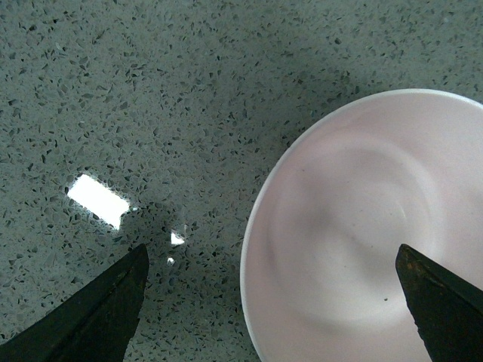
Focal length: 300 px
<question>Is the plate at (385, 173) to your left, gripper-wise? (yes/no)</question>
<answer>No.</answer>
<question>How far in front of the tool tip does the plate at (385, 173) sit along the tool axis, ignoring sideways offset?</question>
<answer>Roughly 0.05 m.</answer>
